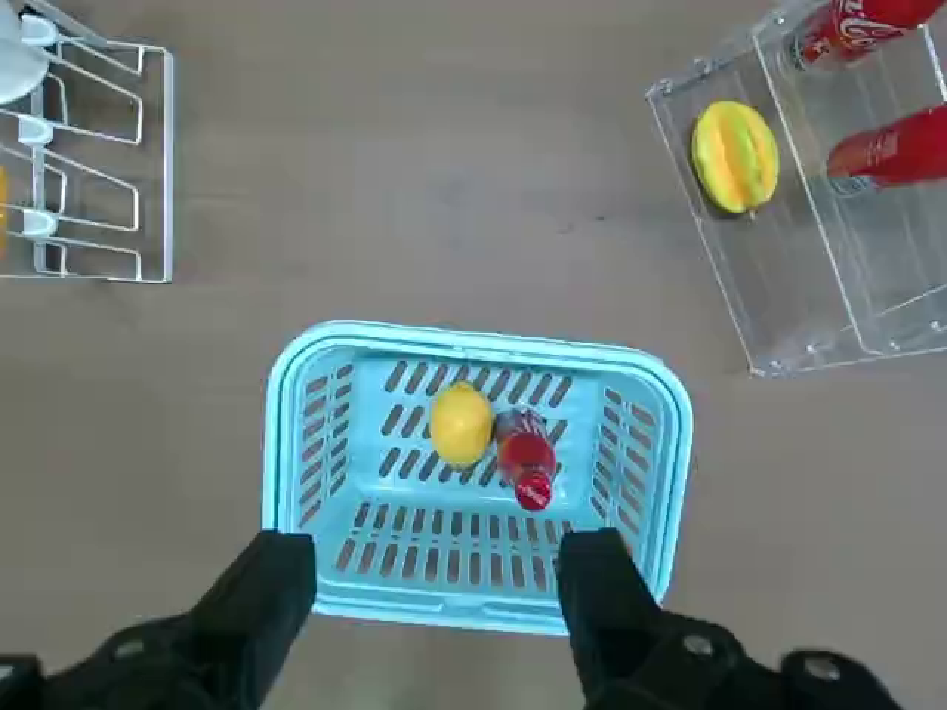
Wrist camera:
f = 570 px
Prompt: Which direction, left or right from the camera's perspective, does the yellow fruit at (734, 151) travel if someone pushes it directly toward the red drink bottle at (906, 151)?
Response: right

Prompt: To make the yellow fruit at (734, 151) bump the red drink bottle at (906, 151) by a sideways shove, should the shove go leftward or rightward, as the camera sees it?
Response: rightward

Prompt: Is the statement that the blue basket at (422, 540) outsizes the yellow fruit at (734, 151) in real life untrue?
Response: no

